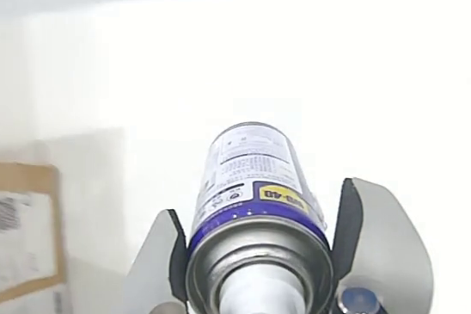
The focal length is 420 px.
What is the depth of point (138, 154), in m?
0.376
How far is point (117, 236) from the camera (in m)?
0.381
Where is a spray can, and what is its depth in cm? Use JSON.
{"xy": [259, 278], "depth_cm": 9.6}
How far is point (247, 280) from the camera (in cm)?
9.6
